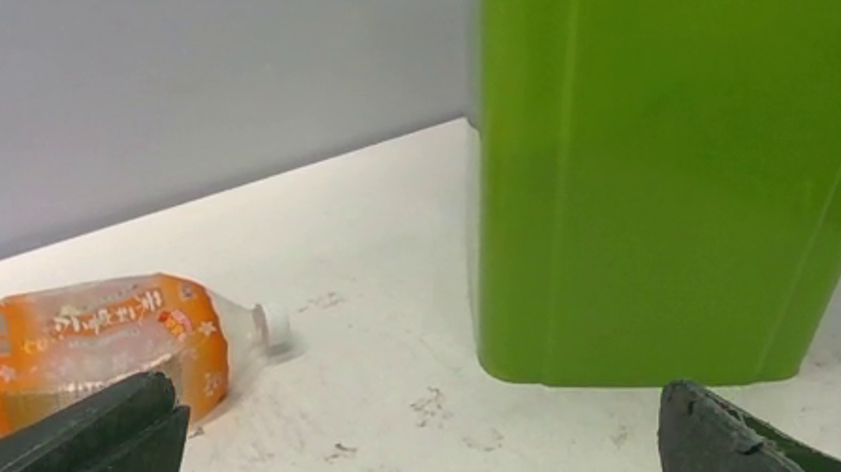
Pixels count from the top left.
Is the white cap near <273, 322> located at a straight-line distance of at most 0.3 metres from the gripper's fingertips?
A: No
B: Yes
A
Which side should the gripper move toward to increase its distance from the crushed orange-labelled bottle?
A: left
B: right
B
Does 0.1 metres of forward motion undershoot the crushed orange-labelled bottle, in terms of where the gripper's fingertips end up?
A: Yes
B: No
A
